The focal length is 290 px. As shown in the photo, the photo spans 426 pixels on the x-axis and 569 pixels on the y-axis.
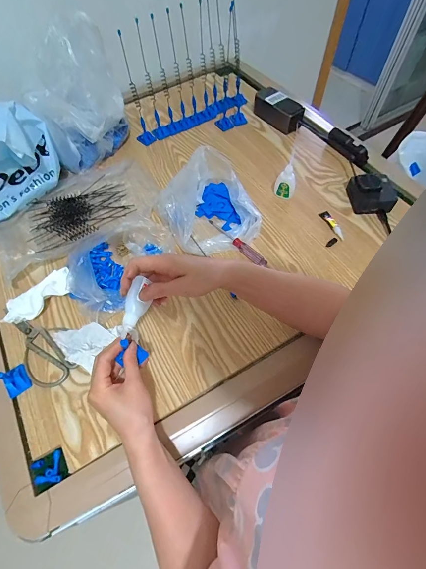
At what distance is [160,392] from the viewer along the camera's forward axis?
44.5 cm

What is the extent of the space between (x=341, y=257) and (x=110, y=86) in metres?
0.604

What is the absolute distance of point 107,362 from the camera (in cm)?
34.2

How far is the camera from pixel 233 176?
1.965 ft

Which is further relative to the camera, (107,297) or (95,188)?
(95,188)

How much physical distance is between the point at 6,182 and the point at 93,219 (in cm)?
19.7

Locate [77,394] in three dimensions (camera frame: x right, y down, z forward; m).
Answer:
(-0.213, 0.173, 0.445)

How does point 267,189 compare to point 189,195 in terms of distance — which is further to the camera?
point 267,189

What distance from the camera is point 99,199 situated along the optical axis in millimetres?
651

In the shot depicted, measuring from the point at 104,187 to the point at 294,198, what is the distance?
42.7 centimetres

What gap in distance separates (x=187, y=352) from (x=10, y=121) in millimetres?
506

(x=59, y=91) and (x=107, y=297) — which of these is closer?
(x=107, y=297)

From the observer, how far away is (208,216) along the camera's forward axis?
2.050 feet

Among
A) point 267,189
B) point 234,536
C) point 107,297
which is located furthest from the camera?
point 267,189

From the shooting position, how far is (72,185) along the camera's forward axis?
680mm

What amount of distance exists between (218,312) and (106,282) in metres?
0.217

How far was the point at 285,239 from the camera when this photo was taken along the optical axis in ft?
1.956

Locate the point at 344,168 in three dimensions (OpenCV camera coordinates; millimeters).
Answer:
(301, -264, 698)

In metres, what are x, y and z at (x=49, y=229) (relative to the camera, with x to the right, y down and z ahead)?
(-0.347, -0.114, 0.608)

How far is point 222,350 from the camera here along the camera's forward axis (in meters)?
0.480

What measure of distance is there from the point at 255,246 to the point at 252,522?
43.8 centimetres

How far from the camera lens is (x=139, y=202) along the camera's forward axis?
65.5 centimetres

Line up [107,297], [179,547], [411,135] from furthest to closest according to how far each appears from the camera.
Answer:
[411,135]
[107,297]
[179,547]
